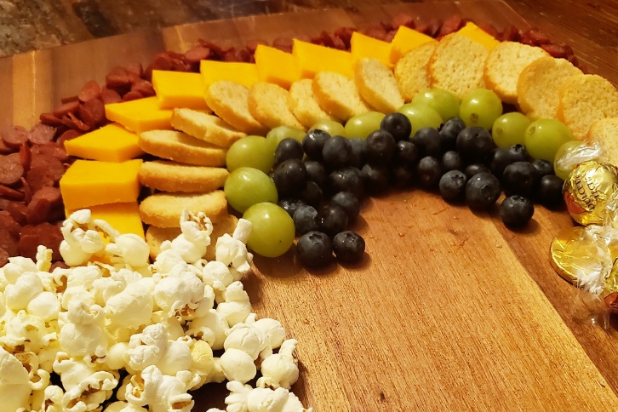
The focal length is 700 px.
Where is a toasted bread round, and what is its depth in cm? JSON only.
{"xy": [175, 231], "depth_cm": 31.8}
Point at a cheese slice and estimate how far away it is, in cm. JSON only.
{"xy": [322, 60], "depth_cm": 38.5}
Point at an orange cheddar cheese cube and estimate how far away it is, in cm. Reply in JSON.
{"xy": [100, 184], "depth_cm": 31.1}
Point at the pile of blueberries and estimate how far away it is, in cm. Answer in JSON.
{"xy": [398, 163], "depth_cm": 34.8}
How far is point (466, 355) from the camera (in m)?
0.29
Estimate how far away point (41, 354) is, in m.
0.26
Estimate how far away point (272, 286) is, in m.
0.31
